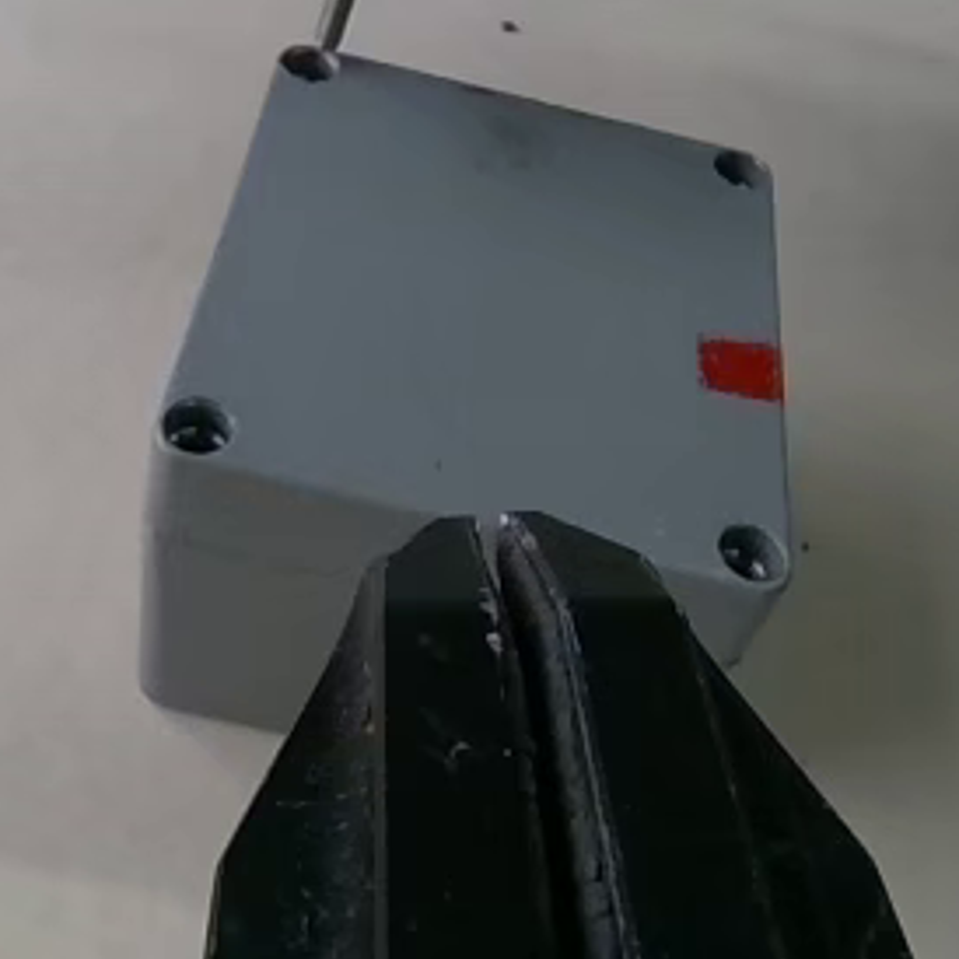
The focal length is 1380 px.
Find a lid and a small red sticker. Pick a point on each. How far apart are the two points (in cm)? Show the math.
Lid: at (488, 309), depth ≈ 16.7 cm
Small red sticker: at (736, 369), depth ≈ 16.9 cm
Gap in the image plane ≈ 3.2 cm
Depth gap = 16.9 - 16.7 = 0.2 cm
Total distance = √(gap in the image plane² + depth gap²) = √(3.2² + 0.2²) = 3.2 cm
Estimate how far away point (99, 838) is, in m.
0.174
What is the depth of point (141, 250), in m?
0.237
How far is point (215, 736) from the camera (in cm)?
18.6
